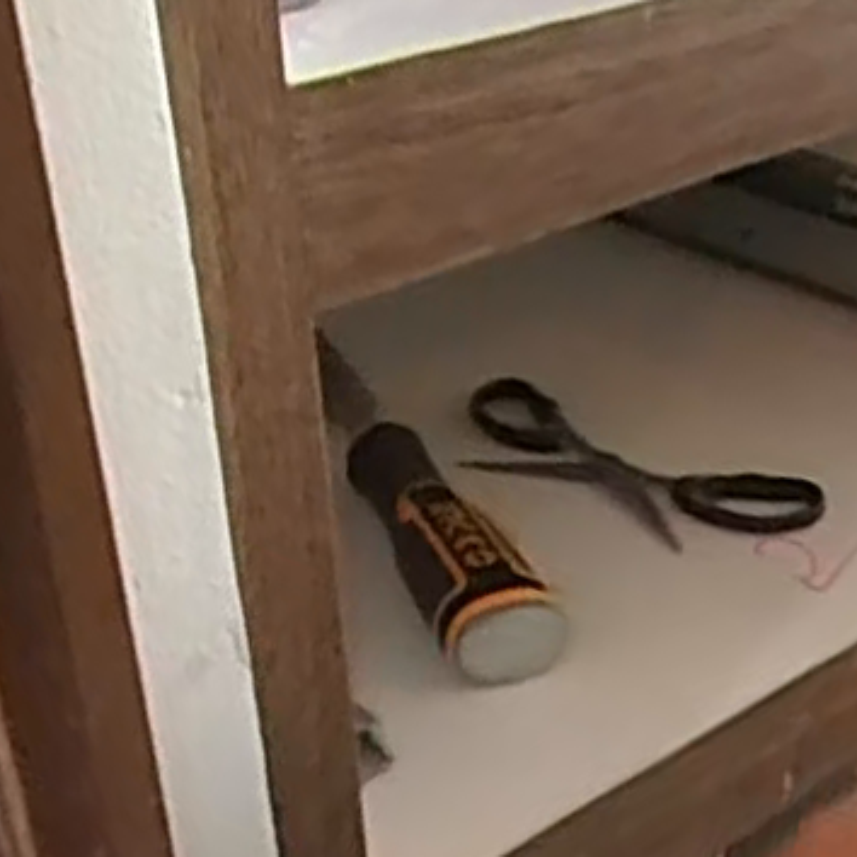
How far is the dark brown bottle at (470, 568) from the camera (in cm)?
54.1
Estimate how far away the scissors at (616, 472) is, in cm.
59.7
